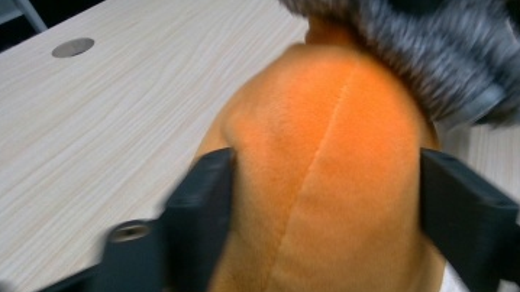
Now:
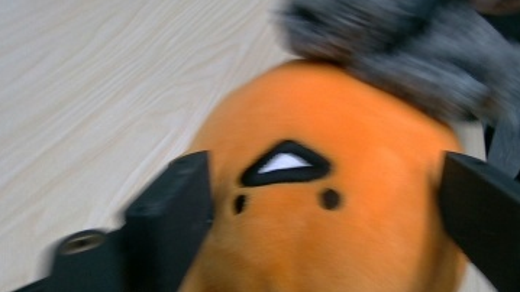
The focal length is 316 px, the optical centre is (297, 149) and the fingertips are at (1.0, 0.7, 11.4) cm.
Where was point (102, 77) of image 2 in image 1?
[169, 111]
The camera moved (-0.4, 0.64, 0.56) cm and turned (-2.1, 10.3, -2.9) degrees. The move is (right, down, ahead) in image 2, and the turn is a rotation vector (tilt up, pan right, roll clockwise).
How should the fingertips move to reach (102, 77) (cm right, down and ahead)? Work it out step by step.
Match in image 1: (169, 111)
Lens distortion: small
With the camera's turn undone = (169, 111) rotated by (2.1, -10.3, 2.9) degrees = (99, 86)
Shift in y = 86 − 77 = 9 px, too small to triangulate
Estimated depth ≈ 25.7 cm
Right of the camera = (x − centre x) × depth / focal length = (102 − 297) × 25.7 / 316 = -15.9 cm
Down from the camera = (y − centre y) × depth / focal length = (77 − 149) × 25.7 / 316 = -5.9 cm
Offset = (right, down, depth) − fingertips = (-15.9, -5.9, 25.7) − (1.0, 0.7, 11.4) = (-16.9, -6.6, 14.3) cm
Would closing now pinch that exact spot? no
